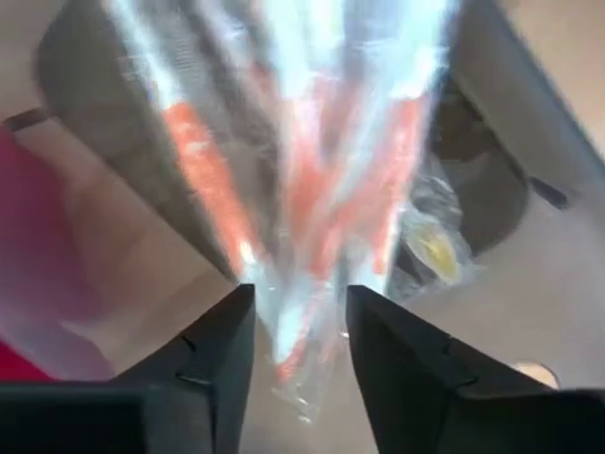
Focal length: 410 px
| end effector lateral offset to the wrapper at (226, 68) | 2.0 centimeters to the left |
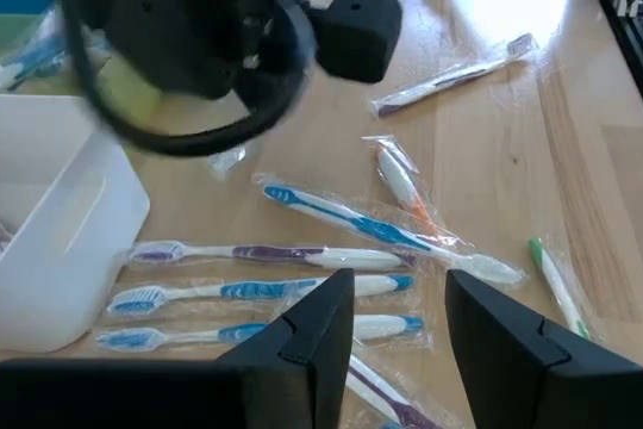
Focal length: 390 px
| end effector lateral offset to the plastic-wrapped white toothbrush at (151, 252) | 15.0 centimeters to the left |
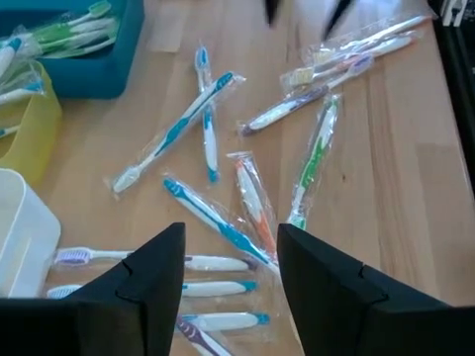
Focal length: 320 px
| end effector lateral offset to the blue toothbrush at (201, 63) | 1.1 centimeters to the left |
